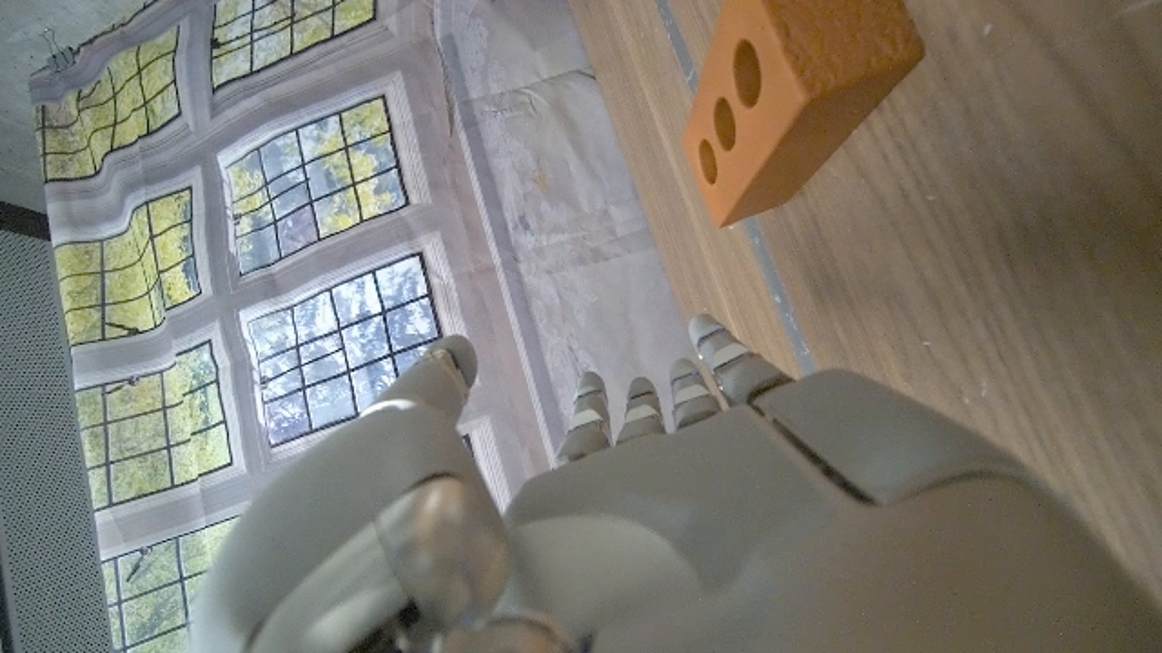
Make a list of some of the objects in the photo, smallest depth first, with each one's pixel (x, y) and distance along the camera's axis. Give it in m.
1. orange brick: [785, 82]; 0.128 m
2. window print curtain: [262, 214]; 0.576 m

